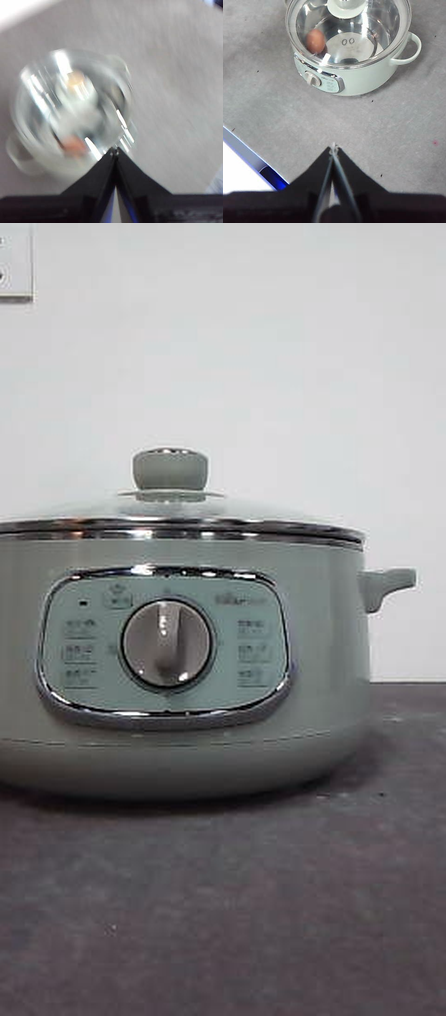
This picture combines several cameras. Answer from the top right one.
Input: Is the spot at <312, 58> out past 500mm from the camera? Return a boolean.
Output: false
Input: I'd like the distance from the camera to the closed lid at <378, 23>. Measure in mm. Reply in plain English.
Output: I'd estimate 471mm.
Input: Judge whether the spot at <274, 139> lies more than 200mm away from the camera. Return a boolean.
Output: true
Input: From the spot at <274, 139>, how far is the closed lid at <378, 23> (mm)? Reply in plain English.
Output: I'd say 350mm.
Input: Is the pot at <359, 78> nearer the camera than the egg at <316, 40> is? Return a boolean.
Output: true
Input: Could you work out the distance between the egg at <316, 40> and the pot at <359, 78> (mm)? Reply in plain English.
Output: Best guess: 147mm.
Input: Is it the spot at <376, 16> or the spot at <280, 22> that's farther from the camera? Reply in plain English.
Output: The spot at <280, 22> is the more distant one.
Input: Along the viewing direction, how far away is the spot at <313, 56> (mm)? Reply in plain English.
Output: 389mm.
